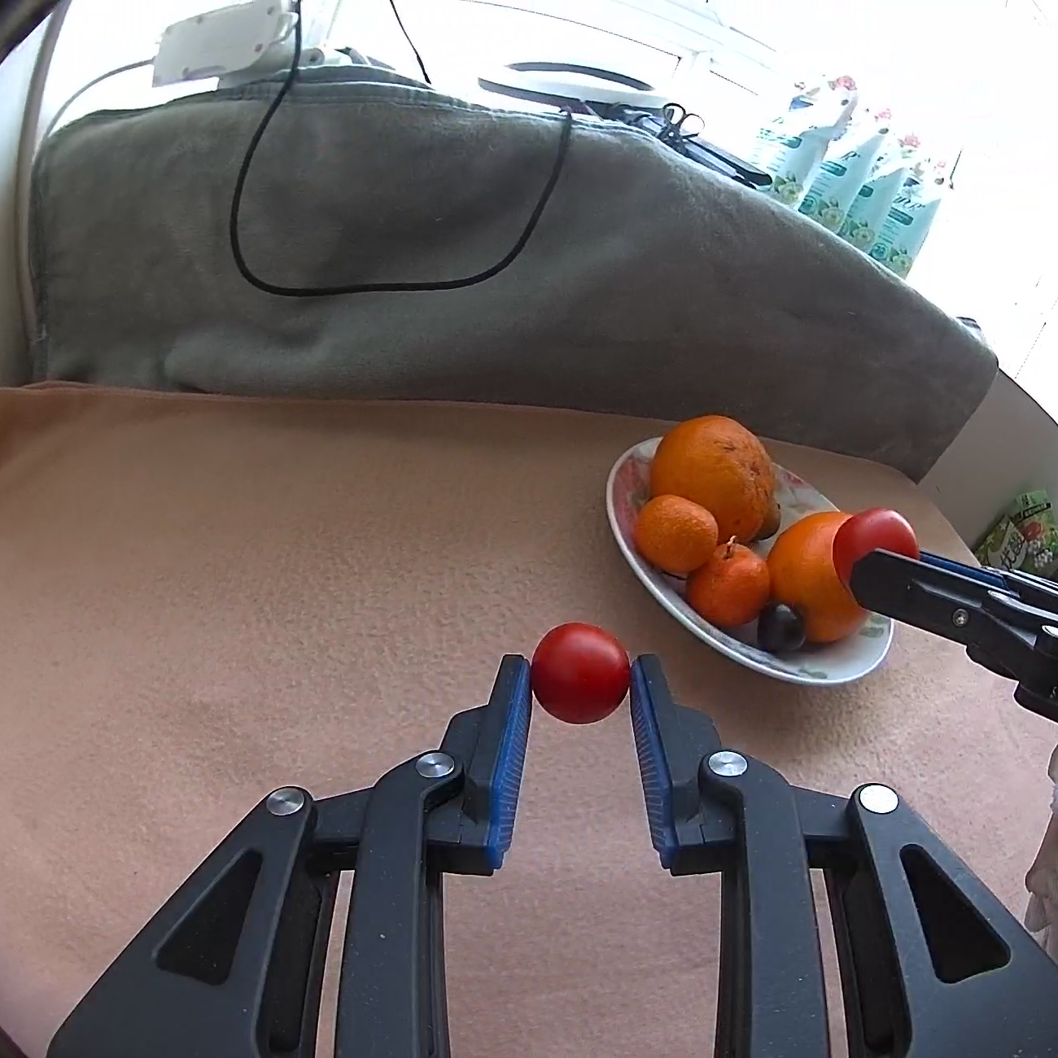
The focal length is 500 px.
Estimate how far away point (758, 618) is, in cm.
23.4
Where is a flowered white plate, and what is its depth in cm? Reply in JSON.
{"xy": [832, 662], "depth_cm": 21.5}
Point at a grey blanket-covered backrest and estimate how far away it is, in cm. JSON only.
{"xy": [665, 291], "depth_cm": 25.8}
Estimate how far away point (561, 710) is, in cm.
11.5
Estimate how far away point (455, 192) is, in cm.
20.0
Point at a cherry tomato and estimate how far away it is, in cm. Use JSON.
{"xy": [579, 662], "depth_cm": 11.4}
